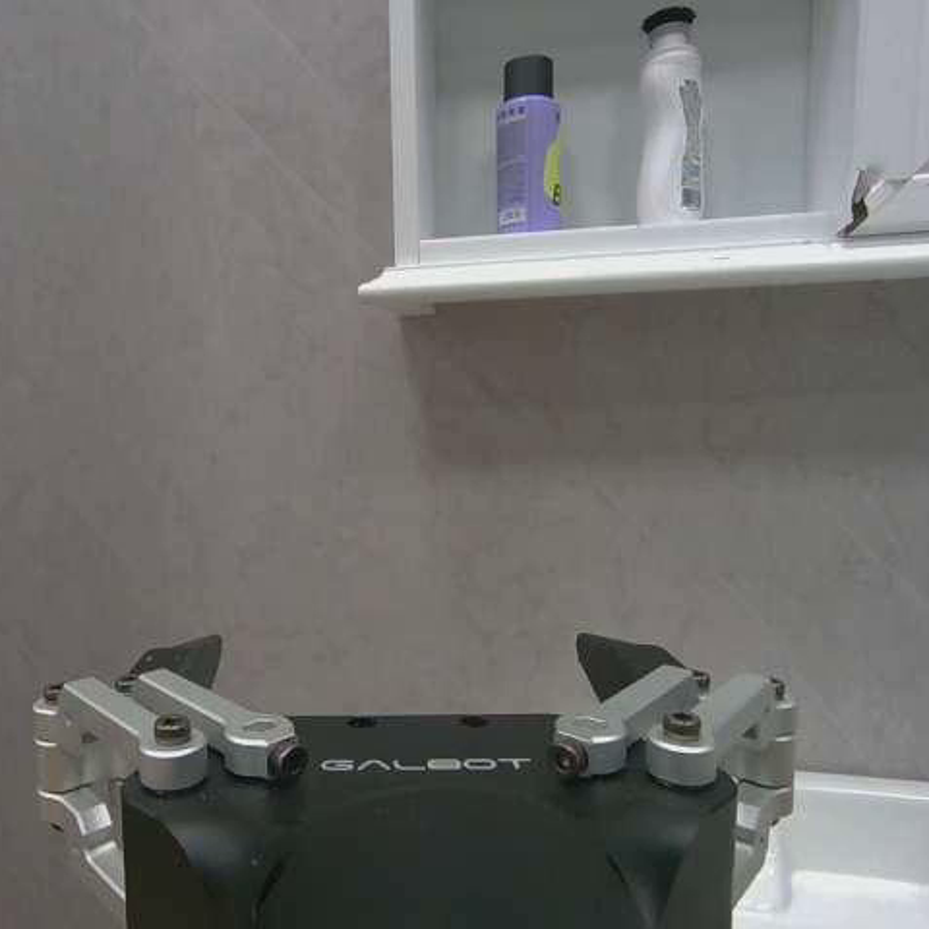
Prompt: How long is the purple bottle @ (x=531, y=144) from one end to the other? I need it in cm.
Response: 10.1

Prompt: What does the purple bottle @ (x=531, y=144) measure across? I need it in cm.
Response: 3.4

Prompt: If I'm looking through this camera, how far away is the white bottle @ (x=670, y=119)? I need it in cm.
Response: 43.2

